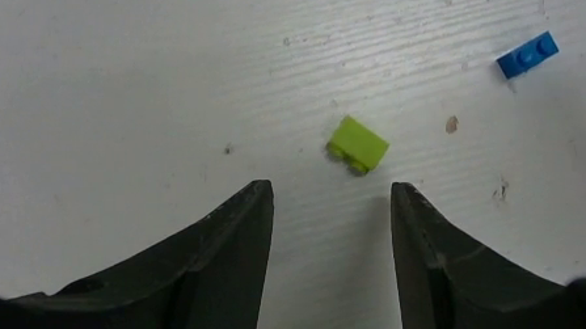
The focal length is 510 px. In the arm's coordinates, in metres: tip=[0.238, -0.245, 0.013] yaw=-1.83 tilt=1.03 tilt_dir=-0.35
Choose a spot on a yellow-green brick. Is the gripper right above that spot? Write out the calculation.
Yellow-green brick: pixel (353, 143)
Where the gripper would land: (335, 193)
Offset right in the picture: about 0.004 m
Offset up in the picture: about 0.015 m
Picture right, in the arm's axes = (cos(yaw), sin(yaw)) = (cos(-1.83), sin(-1.83)) = (-0.256, -0.967)
Picture up, in the arm's axes = (-sin(yaw), cos(yaw)) = (0.967, -0.256)
Move = offset right * picture right + offset up * picture up = 0.004 * (-0.256, -0.967) + 0.015 * (0.967, -0.256) = (0.013, -0.008) m
Target = tip + move = (0.238, -0.245) + (0.013, -0.008) = (0.251, -0.253) m
Length of the move = sqrt(0.013^2 + (-0.008)^2) = 0.015 m
Lined up (within 0.02 m)? 0.015 < 0.02, so yes
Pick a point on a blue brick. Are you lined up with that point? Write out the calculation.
Blue brick: pixel (534, 51)
Where the gripper would land: (335, 193)
Offset right in the picture: about 0.063 m
Offset up in the picture: about 0.045 m
Picture right, in the arm's axes = (cos(yaw), sin(yaw)) = (cos(-1.83), sin(-1.83)) = (-0.256, -0.967)
Picture up, in the arm's axes = (-sin(yaw), cos(yaw)) = (0.967, -0.256)
Move = offset right * picture right + offset up * picture up = 0.063 * (-0.256, -0.967) + 0.045 * (0.967, -0.256) = (0.027, -0.072) m
Target = tip + move = (0.238, -0.245) + (0.027, -0.072) = (0.265, -0.317) m
Length of the move = sqrt(0.027^2 + (-0.072)^2) = 0.077 m
Lined up (within 0.02 m)? 0.077 >= 0.02, so no
